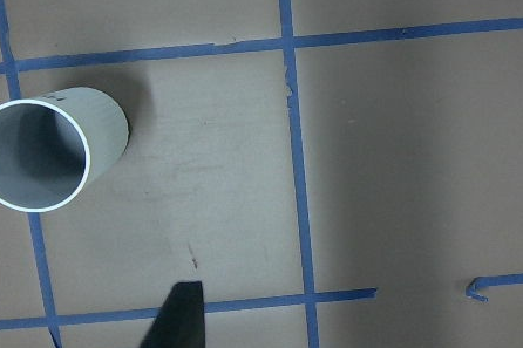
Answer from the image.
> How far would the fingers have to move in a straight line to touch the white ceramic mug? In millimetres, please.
391
